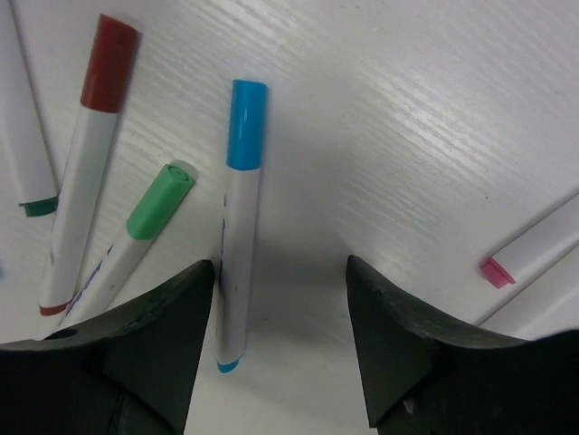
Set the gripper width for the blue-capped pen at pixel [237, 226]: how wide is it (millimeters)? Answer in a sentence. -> The true width of the blue-capped pen at pixel [237, 226] is 13mm.
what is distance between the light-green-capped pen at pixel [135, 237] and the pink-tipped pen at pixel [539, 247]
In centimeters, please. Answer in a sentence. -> The straight-line distance between the light-green-capped pen at pixel [135, 237] and the pink-tipped pen at pixel [539, 247] is 15.7cm.
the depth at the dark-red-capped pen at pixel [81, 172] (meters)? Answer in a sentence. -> The camera sees the dark-red-capped pen at pixel [81, 172] at a depth of 0.132m.
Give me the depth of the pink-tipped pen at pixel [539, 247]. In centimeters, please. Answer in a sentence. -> The z-distance from the camera to the pink-tipped pen at pixel [539, 247] is 13.7cm.
